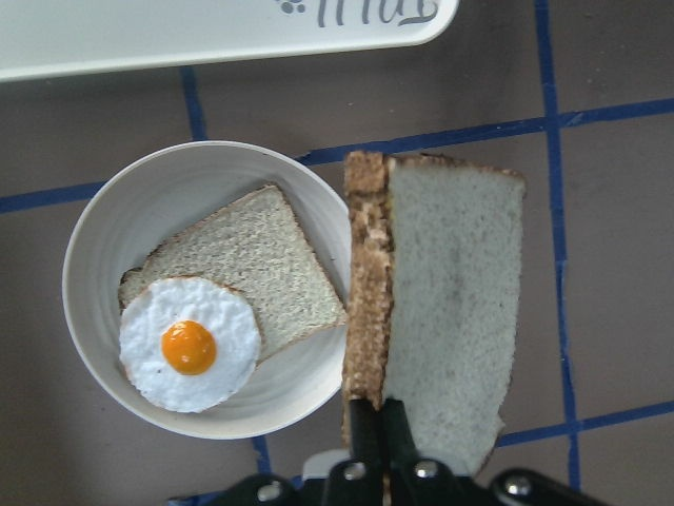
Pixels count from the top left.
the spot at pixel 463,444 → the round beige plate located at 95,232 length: 10 inches.
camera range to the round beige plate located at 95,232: 12 inches.
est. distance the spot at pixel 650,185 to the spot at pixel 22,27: 17 inches.
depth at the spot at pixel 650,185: 14 inches.
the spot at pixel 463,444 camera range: 7 inches.
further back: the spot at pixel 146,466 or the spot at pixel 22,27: The spot at pixel 146,466.
